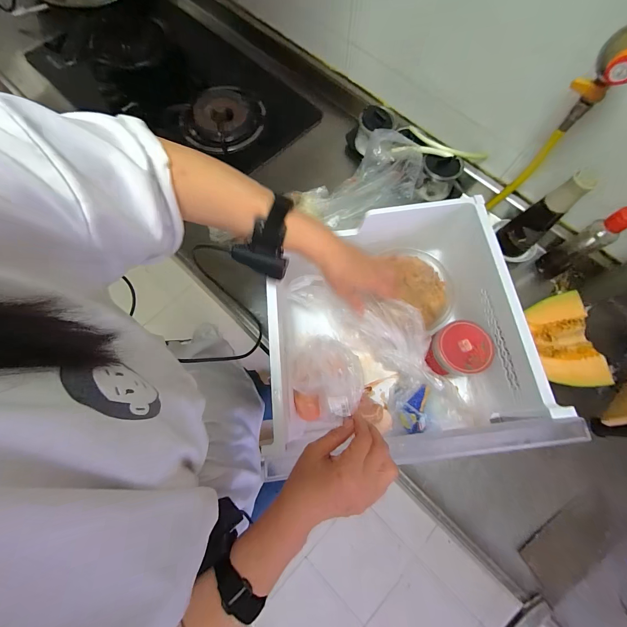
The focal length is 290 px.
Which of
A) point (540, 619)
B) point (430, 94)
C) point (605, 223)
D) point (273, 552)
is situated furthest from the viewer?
point (430, 94)

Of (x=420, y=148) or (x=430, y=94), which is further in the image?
(x=430, y=94)

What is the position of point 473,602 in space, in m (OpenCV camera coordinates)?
(0.634, 1.150, 1.168)

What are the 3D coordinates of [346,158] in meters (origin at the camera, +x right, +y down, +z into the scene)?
(0.081, -0.380, 0.723)

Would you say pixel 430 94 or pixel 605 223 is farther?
pixel 430 94

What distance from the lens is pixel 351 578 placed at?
4.178 feet

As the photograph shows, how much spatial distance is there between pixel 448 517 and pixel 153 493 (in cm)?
49.7

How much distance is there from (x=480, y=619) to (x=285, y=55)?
2030 mm

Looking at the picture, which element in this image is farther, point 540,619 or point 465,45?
point 465,45

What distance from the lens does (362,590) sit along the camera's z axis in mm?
1221

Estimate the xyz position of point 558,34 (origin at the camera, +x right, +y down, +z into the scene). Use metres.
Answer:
(0.460, -0.525, 0.554)

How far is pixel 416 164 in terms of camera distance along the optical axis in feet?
1.806

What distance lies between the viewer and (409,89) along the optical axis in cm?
71.2

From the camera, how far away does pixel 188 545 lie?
0.206 meters

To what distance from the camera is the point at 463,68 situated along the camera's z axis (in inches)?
25.52

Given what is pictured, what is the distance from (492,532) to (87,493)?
0.602 meters

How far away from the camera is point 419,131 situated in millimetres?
653

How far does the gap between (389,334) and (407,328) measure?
0.102 feet

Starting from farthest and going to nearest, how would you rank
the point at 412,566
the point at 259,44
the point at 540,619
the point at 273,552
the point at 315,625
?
the point at 412,566, the point at 315,625, the point at 259,44, the point at 540,619, the point at 273,552

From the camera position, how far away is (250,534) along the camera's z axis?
0.302 metres

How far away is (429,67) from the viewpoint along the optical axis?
0.664 m

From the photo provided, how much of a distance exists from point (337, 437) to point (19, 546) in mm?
256

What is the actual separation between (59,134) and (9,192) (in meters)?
0.069
